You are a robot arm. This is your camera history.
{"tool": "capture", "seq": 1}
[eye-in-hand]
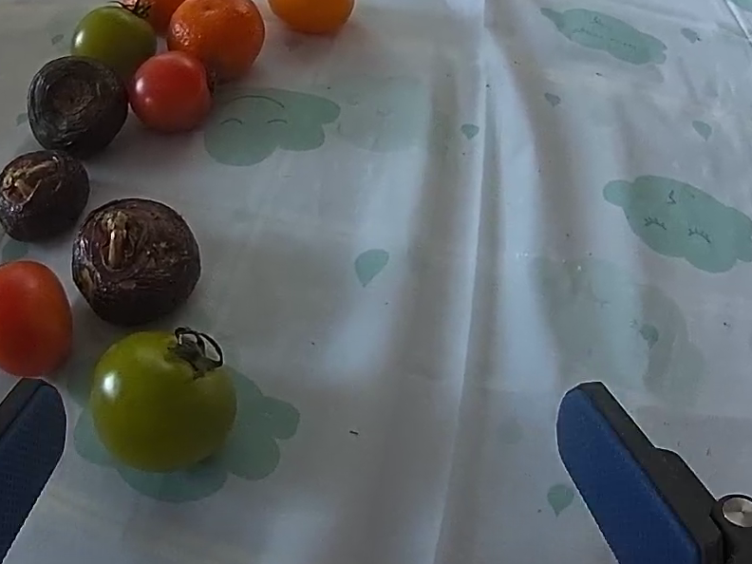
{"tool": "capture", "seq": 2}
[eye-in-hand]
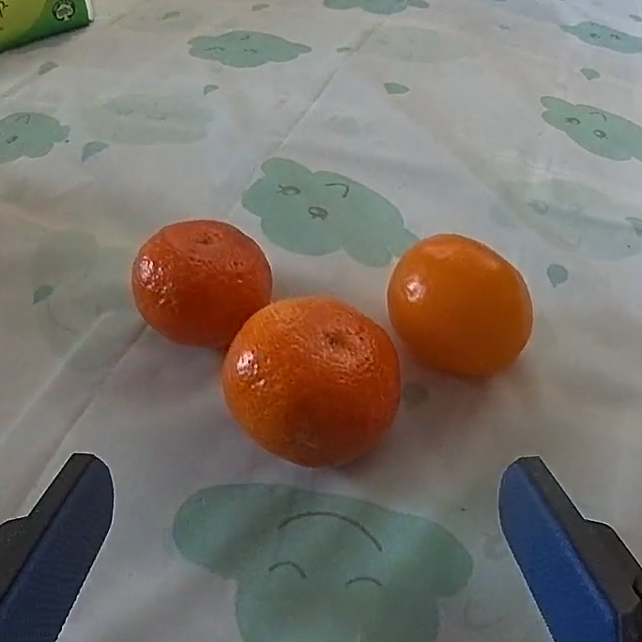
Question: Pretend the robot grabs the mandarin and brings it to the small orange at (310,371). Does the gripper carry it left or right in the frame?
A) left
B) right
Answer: B) right

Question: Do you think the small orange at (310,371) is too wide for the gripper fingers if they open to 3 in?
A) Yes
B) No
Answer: B) No

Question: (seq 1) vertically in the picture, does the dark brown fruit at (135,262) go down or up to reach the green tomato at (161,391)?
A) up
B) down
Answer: B) down

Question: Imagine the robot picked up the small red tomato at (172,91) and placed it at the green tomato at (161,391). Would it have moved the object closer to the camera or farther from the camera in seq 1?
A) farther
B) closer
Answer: B) closer

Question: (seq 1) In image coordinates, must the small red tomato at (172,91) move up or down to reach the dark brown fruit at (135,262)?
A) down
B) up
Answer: A) down

